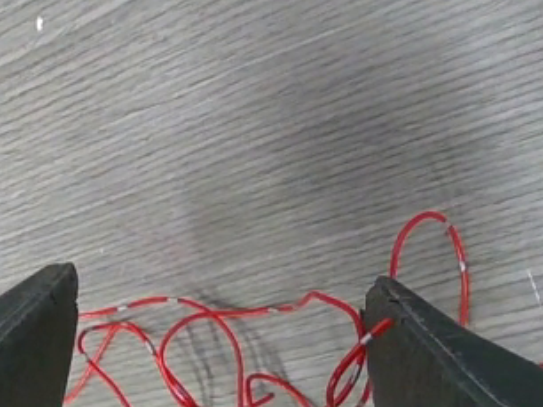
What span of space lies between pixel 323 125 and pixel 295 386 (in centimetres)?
7.5

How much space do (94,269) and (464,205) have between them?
113 mm

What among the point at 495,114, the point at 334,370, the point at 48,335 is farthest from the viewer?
the point at 334,370

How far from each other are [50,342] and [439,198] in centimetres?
10.4

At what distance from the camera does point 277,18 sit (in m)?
0.19

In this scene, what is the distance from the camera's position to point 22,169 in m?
0.22

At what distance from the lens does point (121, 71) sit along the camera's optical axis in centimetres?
20.4

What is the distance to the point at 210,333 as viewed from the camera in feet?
0.68

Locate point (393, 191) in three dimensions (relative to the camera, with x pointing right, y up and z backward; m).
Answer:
(0.032, 0.003, -0.185)

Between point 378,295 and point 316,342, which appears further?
point 316,342

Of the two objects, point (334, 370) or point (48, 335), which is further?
point (334, 370)

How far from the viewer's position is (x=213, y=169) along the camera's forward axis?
199mm

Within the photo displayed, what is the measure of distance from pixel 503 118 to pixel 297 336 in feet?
0.27

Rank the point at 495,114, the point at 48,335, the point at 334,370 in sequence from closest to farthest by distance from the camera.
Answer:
the point at 48,335
the point at 495,114
the point at 334,370

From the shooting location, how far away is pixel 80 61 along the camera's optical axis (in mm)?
208

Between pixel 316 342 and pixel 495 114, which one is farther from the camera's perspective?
pixel 316 342

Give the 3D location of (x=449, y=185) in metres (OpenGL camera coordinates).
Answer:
(0.045, 0.005, -0.180)

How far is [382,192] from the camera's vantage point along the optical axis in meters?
0.19

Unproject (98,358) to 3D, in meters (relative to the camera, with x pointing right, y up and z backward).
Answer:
(-0.056, -0.050, -0.221)

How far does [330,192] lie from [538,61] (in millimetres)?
61

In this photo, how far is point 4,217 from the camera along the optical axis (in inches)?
8.85

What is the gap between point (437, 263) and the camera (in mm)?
184

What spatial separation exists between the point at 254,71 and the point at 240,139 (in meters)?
0.02
